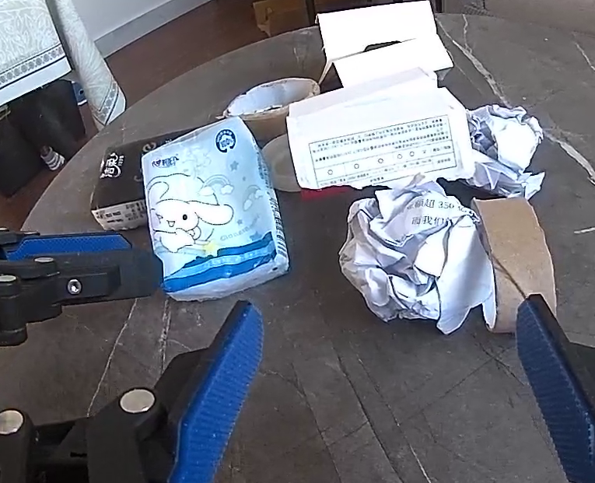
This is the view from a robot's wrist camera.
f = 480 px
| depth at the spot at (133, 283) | 17.2 centimetres |
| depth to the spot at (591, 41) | 31.3 centimetres |
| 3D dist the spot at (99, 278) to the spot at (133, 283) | 1.8 centimetres |
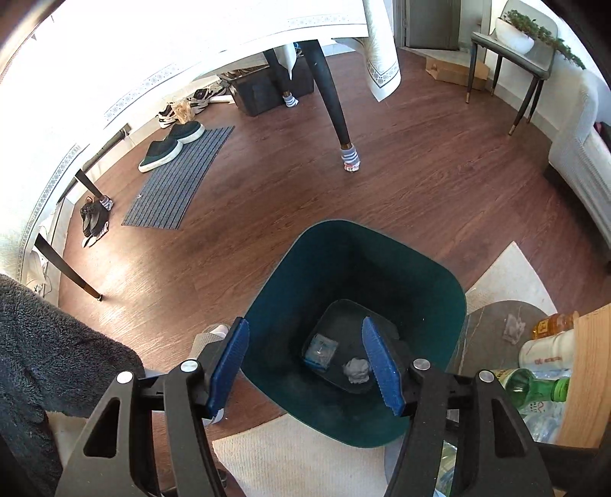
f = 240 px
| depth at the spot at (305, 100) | 93.8 centimetres |
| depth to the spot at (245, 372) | 22.8 centimetres |
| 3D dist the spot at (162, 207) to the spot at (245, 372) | 80.8 centimetres |
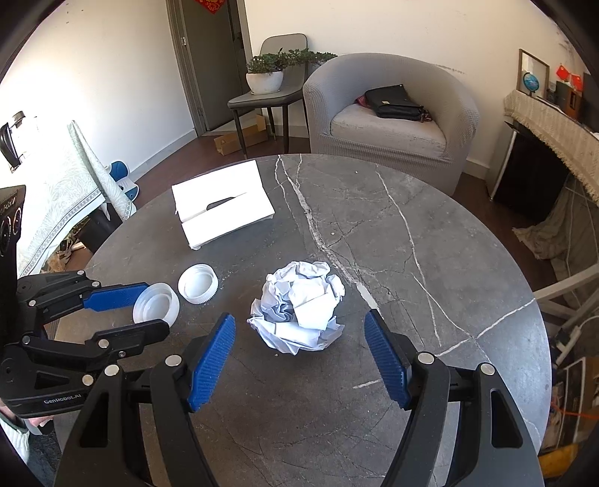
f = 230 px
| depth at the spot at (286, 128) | 111.8 centimetres |
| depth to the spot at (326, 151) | 93.1 centimetres |
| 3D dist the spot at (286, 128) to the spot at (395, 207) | 112.0 centimetres |
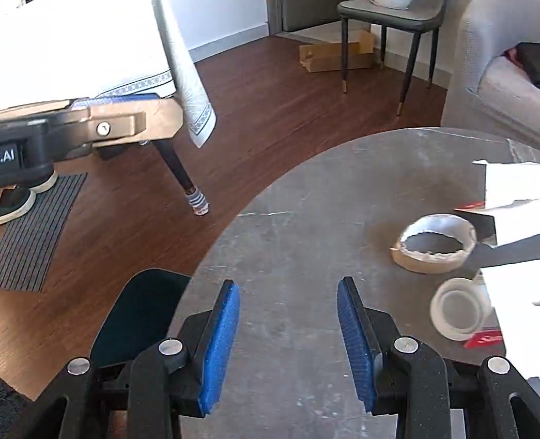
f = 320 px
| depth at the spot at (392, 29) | 141.0 centimetres |
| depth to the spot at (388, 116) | 123.3 centimetres |
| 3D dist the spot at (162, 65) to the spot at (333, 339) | 56.6 centimetres |
